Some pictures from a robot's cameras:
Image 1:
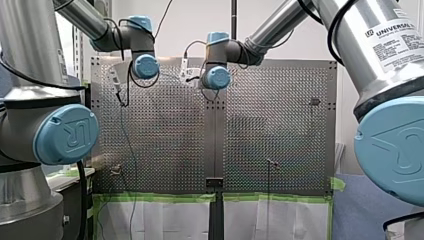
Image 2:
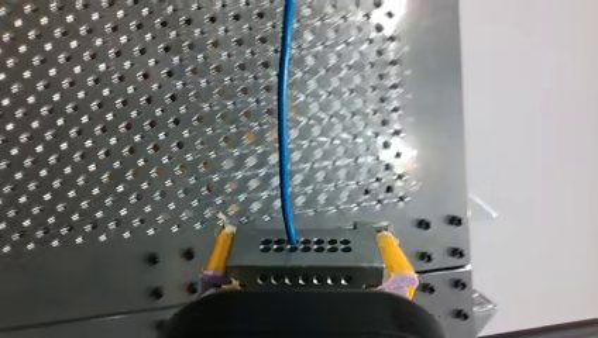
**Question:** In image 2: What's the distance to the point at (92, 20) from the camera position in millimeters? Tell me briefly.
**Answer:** It's 345mm away.

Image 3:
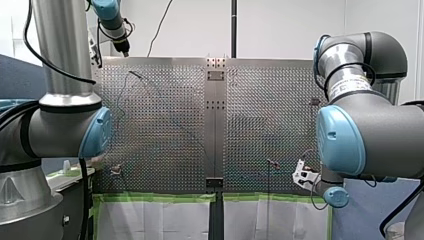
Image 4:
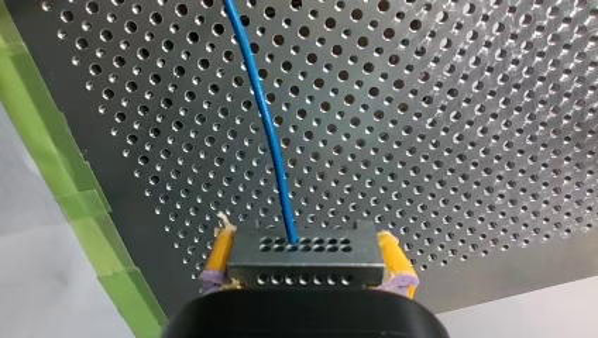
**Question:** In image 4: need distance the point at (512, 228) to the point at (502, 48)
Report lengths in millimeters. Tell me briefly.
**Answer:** It's about 174mm.

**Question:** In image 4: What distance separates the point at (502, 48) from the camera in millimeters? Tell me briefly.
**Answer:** Roughly 327mm.

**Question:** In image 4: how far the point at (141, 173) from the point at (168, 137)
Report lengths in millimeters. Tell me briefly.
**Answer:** Approximately 44mm.

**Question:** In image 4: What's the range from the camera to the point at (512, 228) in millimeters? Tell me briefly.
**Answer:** 406mm from the camera.

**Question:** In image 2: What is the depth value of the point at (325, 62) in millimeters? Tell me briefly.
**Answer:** Around 363mm.

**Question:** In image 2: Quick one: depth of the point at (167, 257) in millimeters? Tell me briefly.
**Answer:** About 370mm from the camera.

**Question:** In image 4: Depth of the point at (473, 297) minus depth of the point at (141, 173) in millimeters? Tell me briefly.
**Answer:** About 78mm further away.

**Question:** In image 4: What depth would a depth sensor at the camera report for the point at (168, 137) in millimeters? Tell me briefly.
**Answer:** 353mm, roughly.

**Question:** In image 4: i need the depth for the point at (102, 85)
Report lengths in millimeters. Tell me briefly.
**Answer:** The point at (102, 85) sits about 331mm away.

